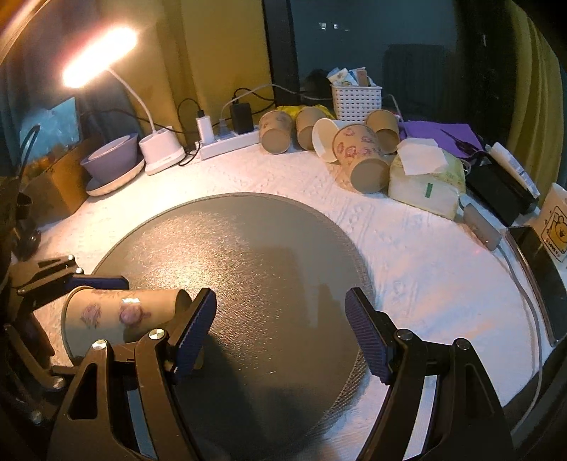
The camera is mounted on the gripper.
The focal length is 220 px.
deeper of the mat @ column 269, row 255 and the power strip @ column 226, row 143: The power strip
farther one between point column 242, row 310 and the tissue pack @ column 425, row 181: The tissue pack @ column 425, row 181
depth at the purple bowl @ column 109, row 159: 340 mm
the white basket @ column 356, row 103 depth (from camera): 356 mm
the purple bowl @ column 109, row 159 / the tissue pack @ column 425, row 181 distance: 548 mm
